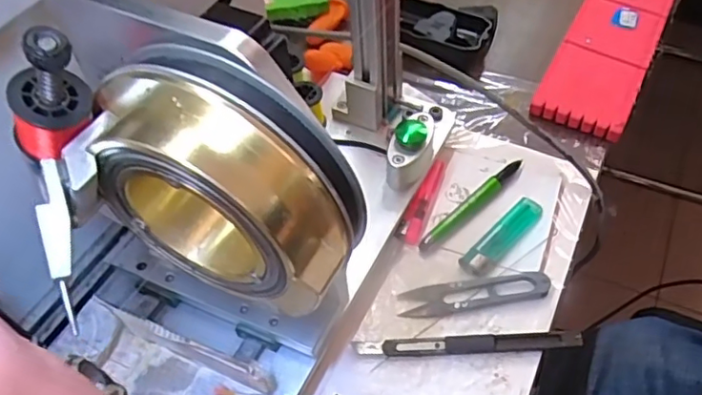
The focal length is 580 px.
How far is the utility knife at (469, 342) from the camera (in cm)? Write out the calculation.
Opposite edges: (355, 350), (583, 339)
Real size parallel to the image plane ≈ 14.8 cm
Size in pixels = √((583 - 355)² + (350 - 339)²) = 228 px
Distance = focal length × real size / size in pixels = 580 × 14.8 / 228 = 37.6 cm
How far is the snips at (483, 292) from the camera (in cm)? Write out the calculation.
Opposite edges: (400, 314), (550, 288)
Real size parallel to the image plane ≈ 10.5 cm
Size in pixels = √((550 - 400)² + (314 - 288)²) = 152 px
Distance = focal length × real size / size in pixels = 580 × 10.5 / 152 = 40.1 cm
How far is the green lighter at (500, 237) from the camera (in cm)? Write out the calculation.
Opposite edges: (537, 202), (467, 272)
Real size parallel to the image plane ≈ 7.4 cm
Size in pixels = √((537 - 467)² + (272 - 202)²) = 99 px
Distance = focal length × real size / size in pixels = 580 × 7.4 / 99 = 43.4 cm
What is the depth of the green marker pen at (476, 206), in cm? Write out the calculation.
Opposite edges: (420, 251), (521, 161)
Real size parallel to the image plane ≈ 10.3 cm
Size in pixels = √((521 - 420)² + (251 - 161)²) = 135 px
Distance = focal length × real size / size in pixels = 580 × 10.3 / 135 = 44.3 cm
